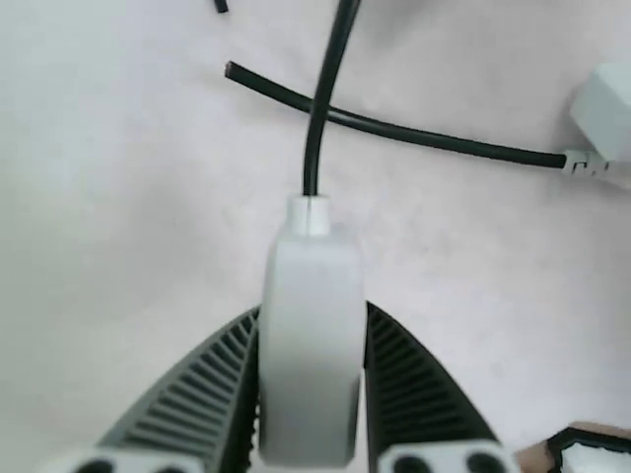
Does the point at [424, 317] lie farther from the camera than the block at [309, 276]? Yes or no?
Yes.
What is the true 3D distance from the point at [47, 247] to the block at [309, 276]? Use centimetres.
13.9 centimetres.
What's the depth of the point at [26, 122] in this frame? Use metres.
0.168 metres.
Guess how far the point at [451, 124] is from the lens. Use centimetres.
17.2 centimetres.
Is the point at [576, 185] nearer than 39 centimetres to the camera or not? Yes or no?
Yes.
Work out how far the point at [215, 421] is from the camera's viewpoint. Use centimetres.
8.6 centimetres.
